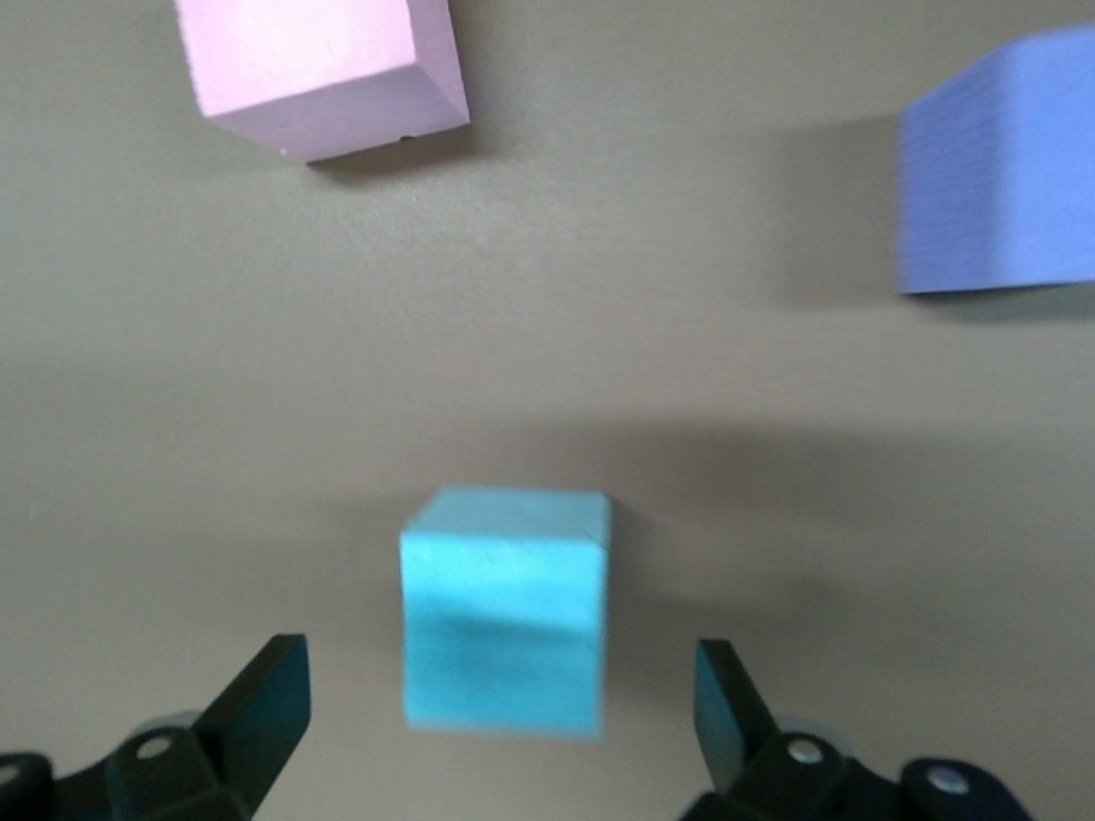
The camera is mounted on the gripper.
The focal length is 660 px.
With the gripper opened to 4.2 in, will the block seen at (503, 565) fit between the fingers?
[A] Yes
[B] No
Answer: A
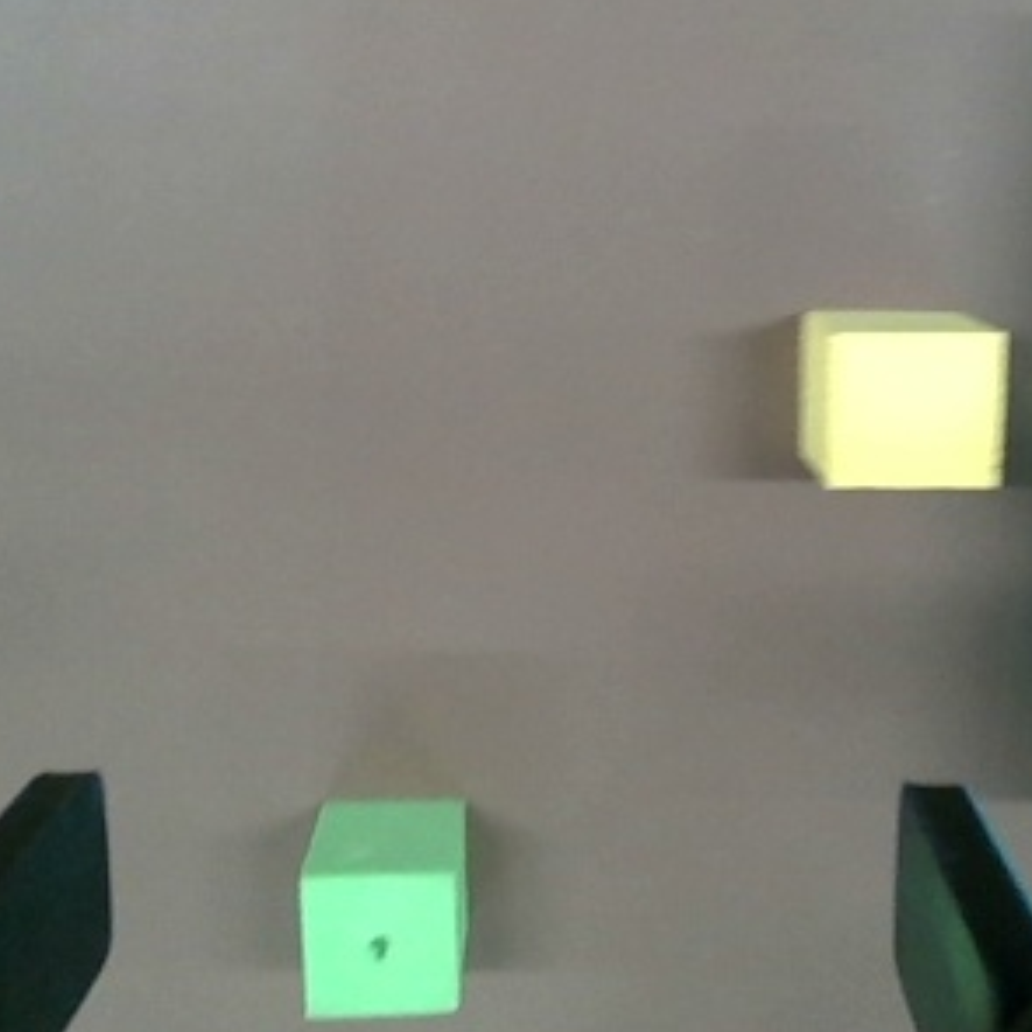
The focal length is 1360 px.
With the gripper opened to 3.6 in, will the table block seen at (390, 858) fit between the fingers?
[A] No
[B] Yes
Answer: B
